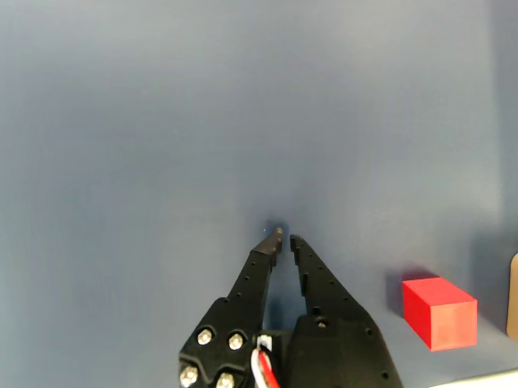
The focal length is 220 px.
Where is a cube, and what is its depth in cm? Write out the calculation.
Position in the image: (439, 311)
Opposite edges: (439, 276), (441, 349)
Span in pixels = √((441 - 439)² + (349 - 276)²) = 73 px
True span ≈ 4.5 cm
Depth = focal length · true span / span in pixels = 220 · 4.5 / 73 = 13.6 cm
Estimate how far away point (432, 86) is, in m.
0.151
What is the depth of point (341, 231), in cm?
15.6
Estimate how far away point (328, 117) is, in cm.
15.2
